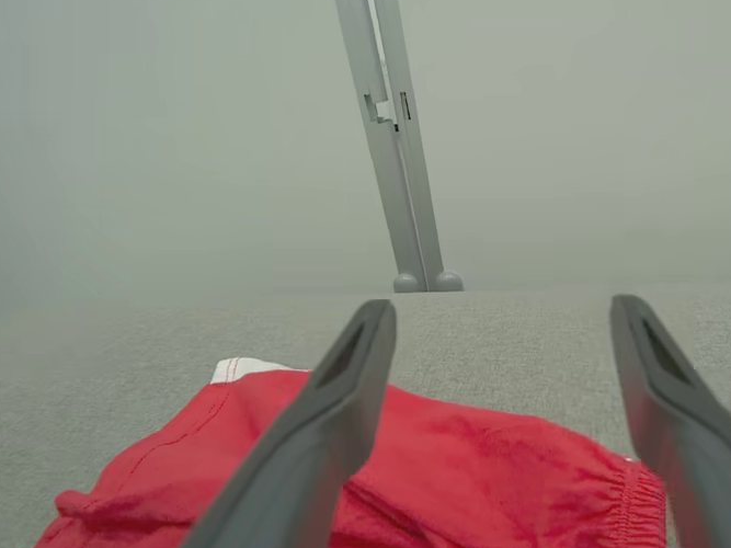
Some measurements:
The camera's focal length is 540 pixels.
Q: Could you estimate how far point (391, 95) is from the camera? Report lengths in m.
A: 0.723 meters
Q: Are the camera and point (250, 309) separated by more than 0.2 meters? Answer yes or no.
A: yes
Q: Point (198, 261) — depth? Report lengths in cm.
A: 98.1 centimeters
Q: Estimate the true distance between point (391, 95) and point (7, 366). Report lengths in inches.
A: 19.7 inches
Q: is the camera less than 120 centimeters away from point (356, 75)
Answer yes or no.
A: yes
